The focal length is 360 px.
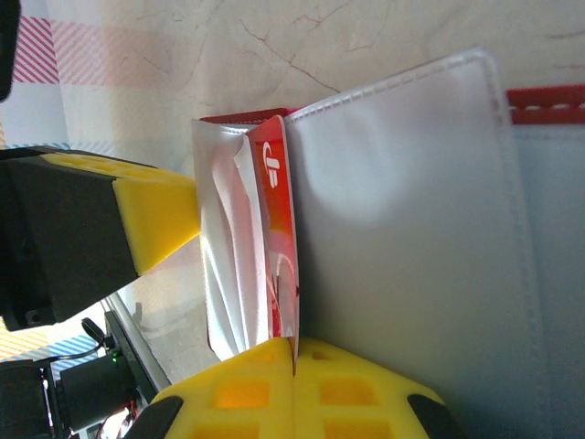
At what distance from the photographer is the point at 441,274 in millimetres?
67

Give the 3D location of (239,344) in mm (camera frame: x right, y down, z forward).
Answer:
(-18, 46, 133)

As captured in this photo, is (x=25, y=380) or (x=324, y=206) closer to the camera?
(x=324, y=206)

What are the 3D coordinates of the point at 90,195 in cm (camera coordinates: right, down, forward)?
(-6.5, -0.8, 11.8)

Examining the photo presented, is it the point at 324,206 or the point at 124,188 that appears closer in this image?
the point at 324,206

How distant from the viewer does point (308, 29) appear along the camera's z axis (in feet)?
0.304

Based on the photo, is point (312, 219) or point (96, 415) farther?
point (96, 415)

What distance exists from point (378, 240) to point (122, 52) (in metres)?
0.228

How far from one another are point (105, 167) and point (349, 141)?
100mm

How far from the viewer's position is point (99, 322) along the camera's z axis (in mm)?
492

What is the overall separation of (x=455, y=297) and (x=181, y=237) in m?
0.101

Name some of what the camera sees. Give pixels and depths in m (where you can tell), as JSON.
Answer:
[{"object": "clear sleeve", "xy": [402, 229]}, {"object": "red card", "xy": [279, 211], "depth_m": 0.092}]

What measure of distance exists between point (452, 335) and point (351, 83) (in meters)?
0.059

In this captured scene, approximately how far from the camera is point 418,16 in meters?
0.069

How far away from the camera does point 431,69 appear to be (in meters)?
0.066

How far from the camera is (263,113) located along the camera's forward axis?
0.372ft

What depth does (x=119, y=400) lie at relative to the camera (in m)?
0.358

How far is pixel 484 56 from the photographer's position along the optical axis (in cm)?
6.0
